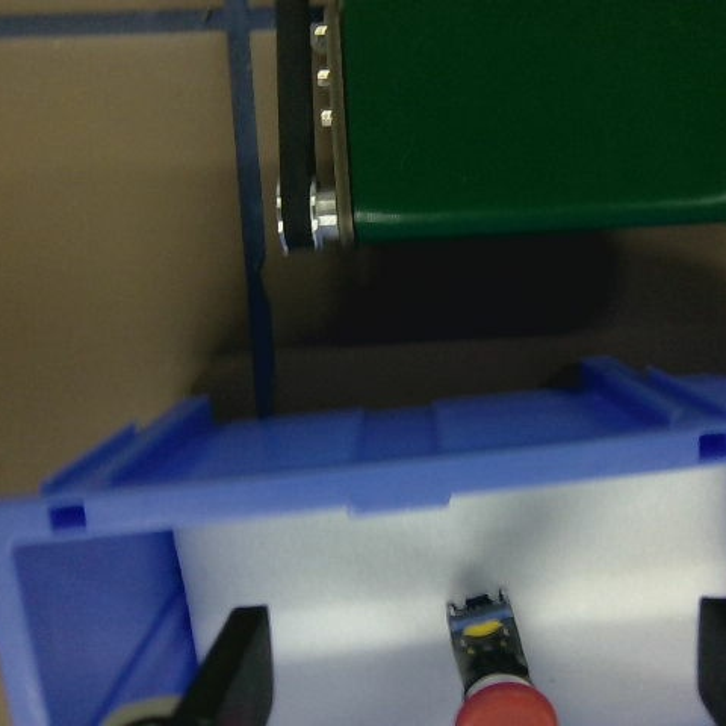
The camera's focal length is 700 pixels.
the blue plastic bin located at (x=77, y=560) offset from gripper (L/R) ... 0.132 m to the left
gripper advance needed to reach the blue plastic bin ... 0.079 m
